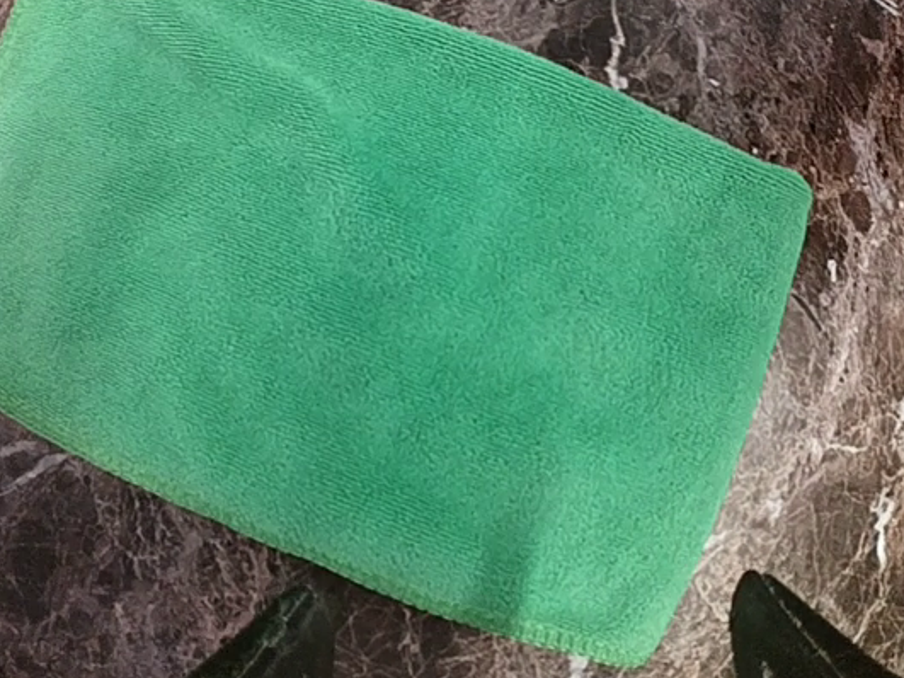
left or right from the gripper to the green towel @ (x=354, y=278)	left
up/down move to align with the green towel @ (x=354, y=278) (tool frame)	3 cm up
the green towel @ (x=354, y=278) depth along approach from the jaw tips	7 cm
